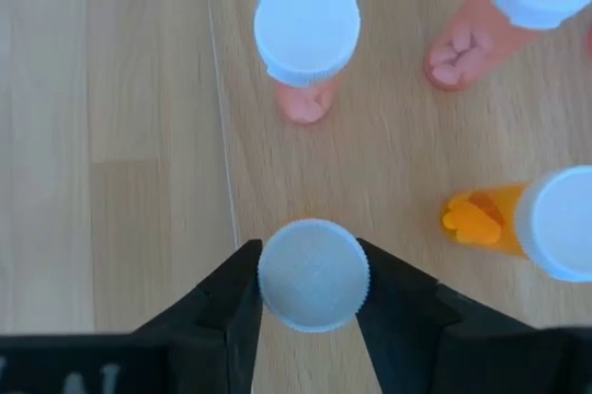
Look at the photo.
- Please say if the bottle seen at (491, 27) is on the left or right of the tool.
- Going by the photo, right.
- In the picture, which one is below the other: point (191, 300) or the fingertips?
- Point (191, 300) appears below the fingertips in the picture.
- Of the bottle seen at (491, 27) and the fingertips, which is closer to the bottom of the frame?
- The fingertips are nearer the bottom of the frame than the bottle seen at (491, 27).
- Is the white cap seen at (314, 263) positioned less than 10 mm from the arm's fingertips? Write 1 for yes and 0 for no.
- 0
